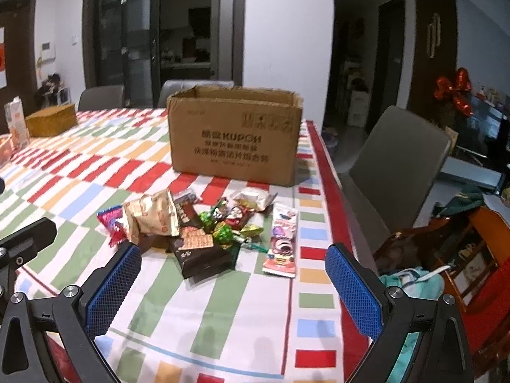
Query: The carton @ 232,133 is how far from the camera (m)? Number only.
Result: 0.370
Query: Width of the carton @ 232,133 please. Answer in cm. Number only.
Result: 22.6
